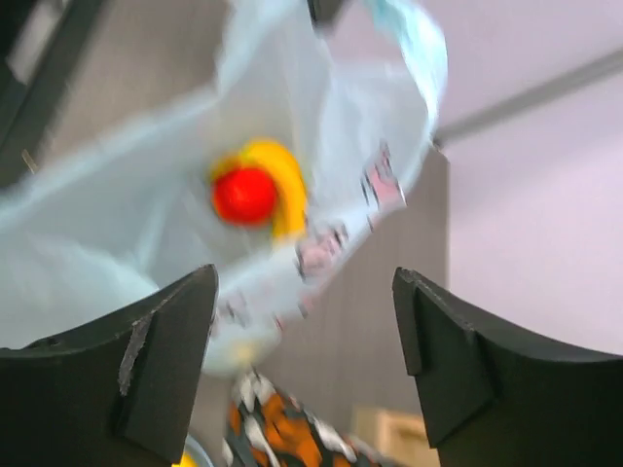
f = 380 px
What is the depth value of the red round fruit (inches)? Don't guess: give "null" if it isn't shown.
approx. 17.0 in

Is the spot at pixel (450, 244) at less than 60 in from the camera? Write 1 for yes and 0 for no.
1

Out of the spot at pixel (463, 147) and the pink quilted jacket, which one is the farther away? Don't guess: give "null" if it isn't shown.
null

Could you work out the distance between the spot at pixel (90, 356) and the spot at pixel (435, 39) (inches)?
approx. 8.9 in

